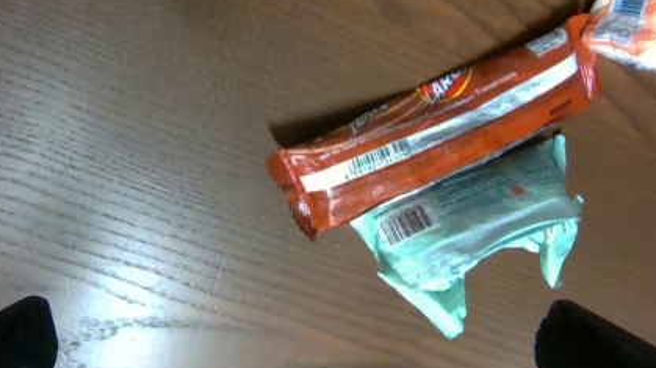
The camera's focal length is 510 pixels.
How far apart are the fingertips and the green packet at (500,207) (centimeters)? 18.0 cm
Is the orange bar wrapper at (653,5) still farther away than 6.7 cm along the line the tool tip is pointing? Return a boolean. true
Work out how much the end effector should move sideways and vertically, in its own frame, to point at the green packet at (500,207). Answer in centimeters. 10.0 cm to the right; 6.1 cm down
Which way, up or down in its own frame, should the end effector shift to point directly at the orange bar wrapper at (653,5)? up
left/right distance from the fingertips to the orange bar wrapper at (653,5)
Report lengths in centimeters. 16.6 cm to the right
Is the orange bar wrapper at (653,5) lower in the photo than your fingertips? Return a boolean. false
